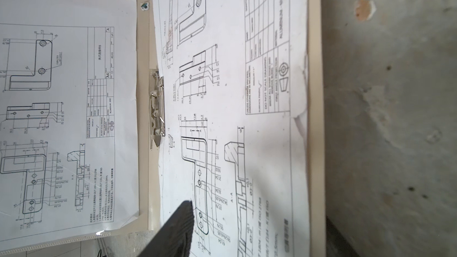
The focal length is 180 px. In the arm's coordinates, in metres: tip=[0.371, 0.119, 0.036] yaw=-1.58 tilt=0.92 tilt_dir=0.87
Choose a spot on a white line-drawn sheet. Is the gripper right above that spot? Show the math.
White line-drawn sheet: pixel (66, 41)
Going straight down, the gripper lands at: (273, 196)
Error right in the image ~ -0.249 m
Error up in the image ~ 0.135 m
Image right, in the arm's axes = (cos(yaw), sin(yaw)) = (cos(-1.58), sin(-1.58)) = (-0.009, -1.000)
Image up, in the arm's axes = (-sin(yaw), cos(yaw)) = (1.000, -0.009)
Move = error right * image right + error up * image up = -0.249 * (-0.009, -1.000) + 0.135 * (1.000, -0.009) = (0.137, 0.248) m
Target = tip + move = (0.371, 0.119) + (0.137, 0.248) = (0.508, 0.367) m
Length of the move = sqrt(0.137**2 + 0.248**2) = 0.283 m
Lined up (within 0.02 m)? 0.283 >= 0.02, so no
